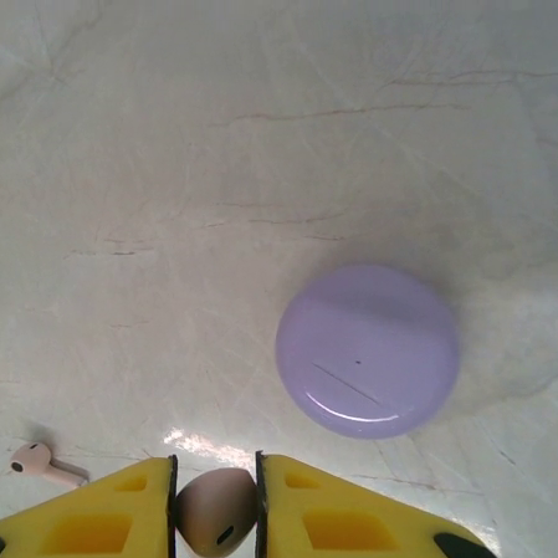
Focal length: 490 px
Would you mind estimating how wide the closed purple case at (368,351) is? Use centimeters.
4.8
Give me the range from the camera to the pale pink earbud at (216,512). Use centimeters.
8.5
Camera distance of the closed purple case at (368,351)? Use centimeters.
12.9
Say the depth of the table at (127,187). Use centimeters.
17.2
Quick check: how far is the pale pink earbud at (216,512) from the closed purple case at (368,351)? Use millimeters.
65
